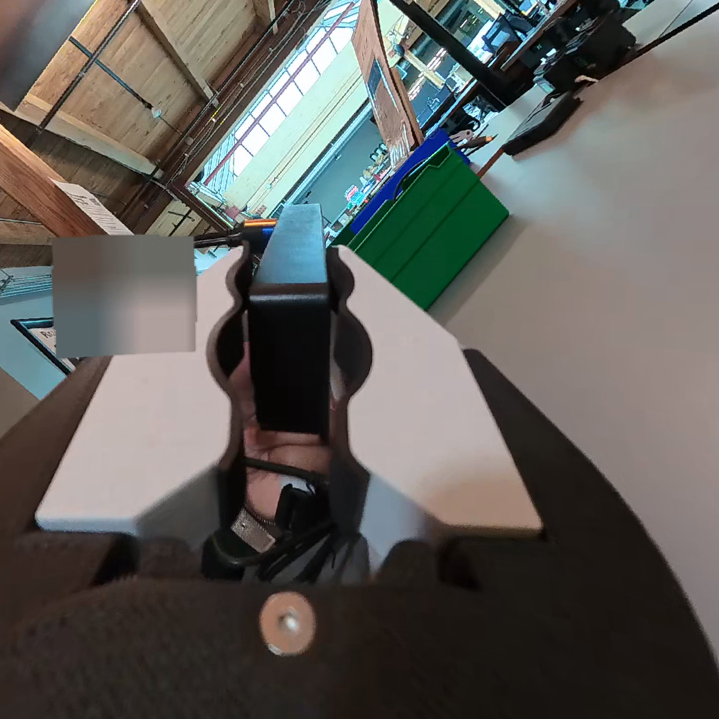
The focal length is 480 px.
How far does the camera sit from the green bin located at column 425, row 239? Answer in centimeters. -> 51.0
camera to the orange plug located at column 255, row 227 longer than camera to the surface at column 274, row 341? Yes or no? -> yes
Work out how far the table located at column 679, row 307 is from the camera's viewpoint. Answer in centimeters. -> 22.8
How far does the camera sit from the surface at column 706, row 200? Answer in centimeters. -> 26.6
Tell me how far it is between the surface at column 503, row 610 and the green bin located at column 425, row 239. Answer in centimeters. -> 48.2
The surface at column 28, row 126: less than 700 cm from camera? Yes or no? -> yes
